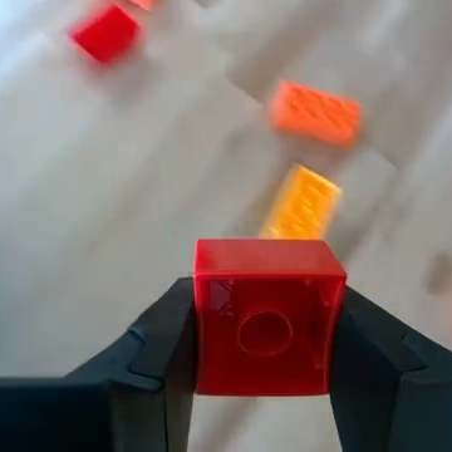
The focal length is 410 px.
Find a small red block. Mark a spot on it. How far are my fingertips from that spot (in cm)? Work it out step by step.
Where the fingertips would meet: at (259, 300), depth ≈ 11.0 cm
Small red block: at (270, 283), depth ≈ 8.6 cm
Ahead = object depth − fingertip depth = 8.6 − 11.0 = -2.4 cm
Right of the fingertips ≈ 0.0 cm
Down from the fingertips ≈ -0.8 cm
Total distance = √(ahead² + right² + down²) = √((-2.4)² + 0.0² + (-0.8)²) = 2.5 cm
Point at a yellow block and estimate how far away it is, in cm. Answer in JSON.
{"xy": [300, 215], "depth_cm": 29.0}
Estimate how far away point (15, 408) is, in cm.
3.5
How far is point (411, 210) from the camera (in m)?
0.328
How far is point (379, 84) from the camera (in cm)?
35.8
